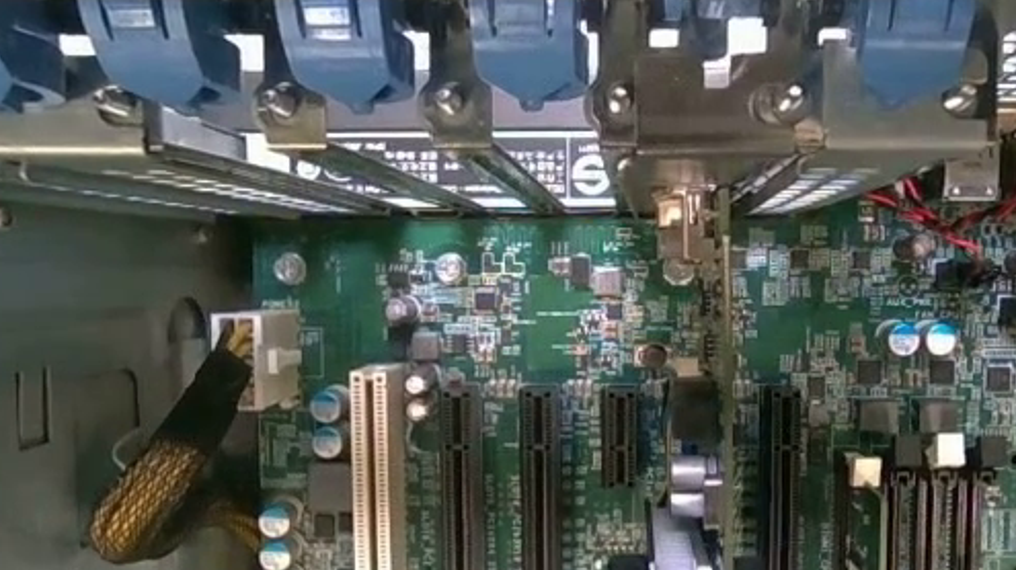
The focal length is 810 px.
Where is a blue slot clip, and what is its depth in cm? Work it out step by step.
Pixel: (337, 44)
Edge pixels: (286, 52), (411, 52)
Size in pixels = 411 − 286 = 125 px
Physical size ≈ 1.3 cm
Depth = focal length × physical size ÷ size in pixels = 810 × 1.3 ÷ 125 = 8.4 cm
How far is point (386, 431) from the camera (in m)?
0.199
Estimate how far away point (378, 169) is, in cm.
12.6
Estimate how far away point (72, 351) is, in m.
0.154
